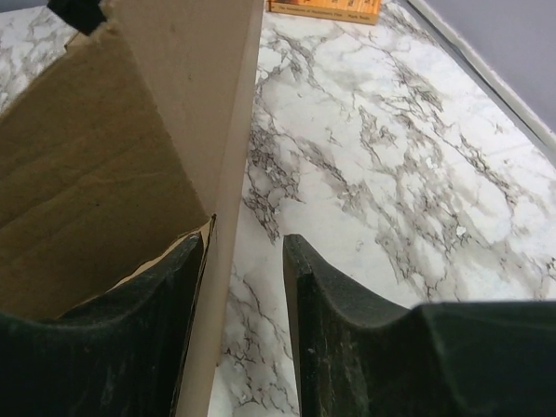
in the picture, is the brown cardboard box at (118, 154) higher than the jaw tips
Yes.

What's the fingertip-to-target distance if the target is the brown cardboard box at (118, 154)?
0.064 m.

